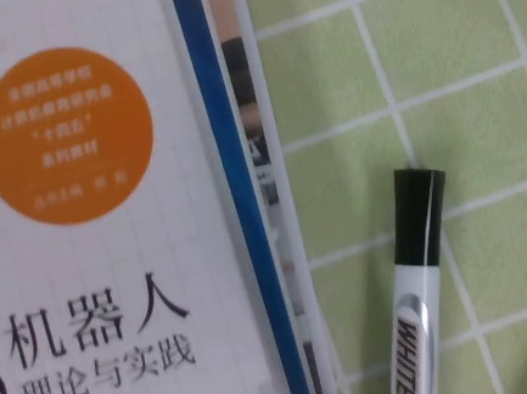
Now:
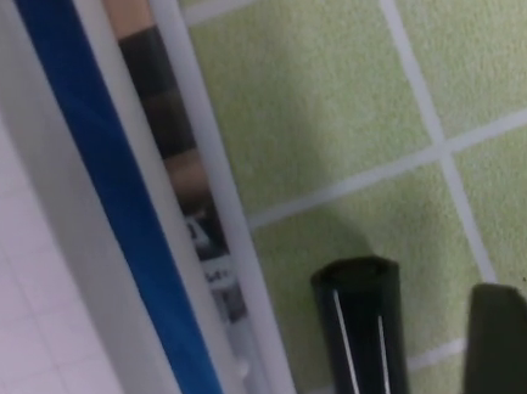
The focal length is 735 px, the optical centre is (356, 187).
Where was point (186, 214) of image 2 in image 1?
[248, 138]
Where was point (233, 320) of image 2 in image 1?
[270, 204]
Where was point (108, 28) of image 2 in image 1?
[219, 30]
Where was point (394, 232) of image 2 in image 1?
[366, 157]
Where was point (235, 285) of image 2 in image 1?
[273, 183]
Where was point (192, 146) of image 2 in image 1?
[254, 101]
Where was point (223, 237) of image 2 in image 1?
[267, 154]
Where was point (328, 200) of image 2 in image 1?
[328, 137]
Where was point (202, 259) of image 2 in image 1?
[256, 159]
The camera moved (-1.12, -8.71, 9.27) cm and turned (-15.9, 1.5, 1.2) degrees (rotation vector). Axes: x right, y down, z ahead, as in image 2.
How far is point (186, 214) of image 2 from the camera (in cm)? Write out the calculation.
Same point in image 1: (248, 138)
Lens distortion: small
Without the rotation = (248, 138) rotated by (15.9, -1.5, -1.2) degrees = (218, -74)
Shift in y = -74 - 214 = -288 px
Pixels from centre = -74 - 187 = -261 px
Depth = (focal length · move down - pixels from centre · move ahead) / shift = (735 · (-8.71) - (-261) · 9.27) / (-288) = (-6401.85 - (-2419.47)) / (-288) = -3982.38 / (-288) = 13.8 cm
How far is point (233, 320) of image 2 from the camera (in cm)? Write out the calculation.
Same point in image 1: (270, 204)
Lens distortion: small
Without the rotation = (270, 204) rotated by (15.9, -1.5, -1.2) degrees = (245, -2)
Shift in y = -2 - 320 = -322 px
Pixels from centre = -2 - 187 = -189 px
Depth = (focal length · move down - pixels from centre · move ahead) / shift = (735 · (-8.71) - (-189) · 9.27) / (-322) = (-6401.85 - (-1752.03)) / (-322) = -4649.82 / (-322) = 14.4 cm
